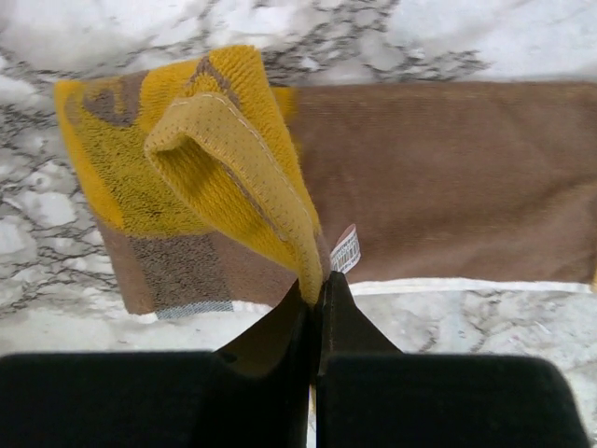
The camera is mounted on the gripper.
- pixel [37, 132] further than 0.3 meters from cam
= no
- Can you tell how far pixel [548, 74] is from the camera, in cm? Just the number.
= 19.8
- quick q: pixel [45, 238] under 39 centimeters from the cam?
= yes
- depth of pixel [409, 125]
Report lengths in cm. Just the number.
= 21.3
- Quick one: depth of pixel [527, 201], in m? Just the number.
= 0.218
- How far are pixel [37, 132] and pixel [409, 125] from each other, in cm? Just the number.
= 20.3
